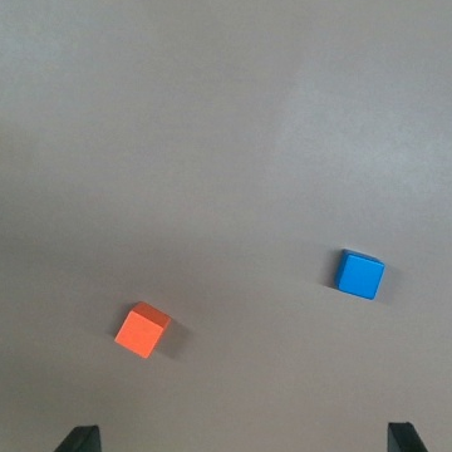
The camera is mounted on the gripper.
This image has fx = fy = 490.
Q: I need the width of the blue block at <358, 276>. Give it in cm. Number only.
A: 5
